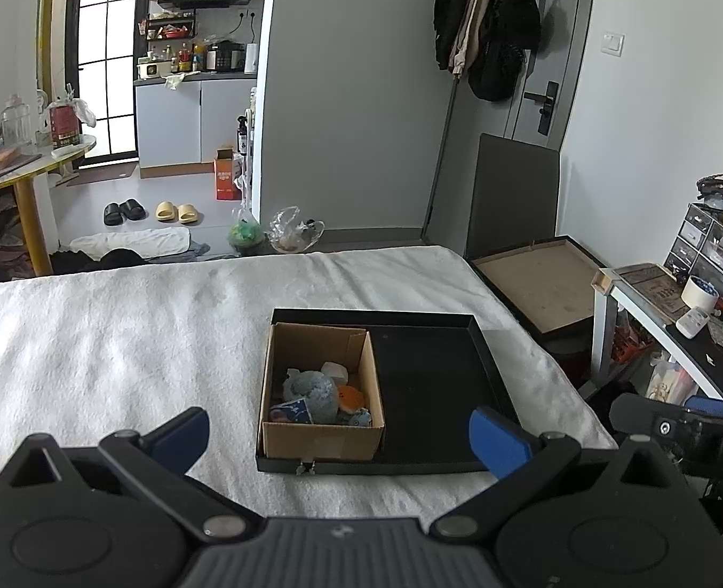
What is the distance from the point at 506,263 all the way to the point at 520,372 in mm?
443

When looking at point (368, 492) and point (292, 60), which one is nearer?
point (368, 492)

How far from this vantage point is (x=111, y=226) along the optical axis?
1.86m

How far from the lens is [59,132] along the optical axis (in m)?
0.86

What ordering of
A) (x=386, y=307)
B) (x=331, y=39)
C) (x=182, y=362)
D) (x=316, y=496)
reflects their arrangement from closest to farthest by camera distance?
(x=316, y=496), (x=182, y=362), (x=386, y=307), (x=331, y=39)

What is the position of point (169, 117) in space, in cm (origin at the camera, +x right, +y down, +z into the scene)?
(-130.4, -124.3, 232.3)

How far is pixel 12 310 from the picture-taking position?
0.63 meters

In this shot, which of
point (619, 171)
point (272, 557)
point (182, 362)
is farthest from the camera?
point (619, 171)

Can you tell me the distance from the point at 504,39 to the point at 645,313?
1.21 meters

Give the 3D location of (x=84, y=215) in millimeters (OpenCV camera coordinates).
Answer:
(-1666, -502, 1946)

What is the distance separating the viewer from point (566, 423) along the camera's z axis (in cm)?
59.9

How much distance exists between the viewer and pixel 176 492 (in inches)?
2.48

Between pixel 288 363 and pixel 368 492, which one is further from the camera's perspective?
pixel 288 363

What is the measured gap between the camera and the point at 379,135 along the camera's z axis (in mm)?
1755

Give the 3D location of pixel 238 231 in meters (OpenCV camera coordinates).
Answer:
(-0.538, -0.280, 1.683)

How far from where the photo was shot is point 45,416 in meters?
0.46

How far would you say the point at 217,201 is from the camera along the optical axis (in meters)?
2.20

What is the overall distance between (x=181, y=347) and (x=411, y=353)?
412mm

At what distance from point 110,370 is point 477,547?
689mm

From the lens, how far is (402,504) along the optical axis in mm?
466

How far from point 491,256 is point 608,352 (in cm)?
41.8

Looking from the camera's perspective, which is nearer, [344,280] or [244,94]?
[344,280]

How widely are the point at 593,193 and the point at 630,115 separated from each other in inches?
11.58
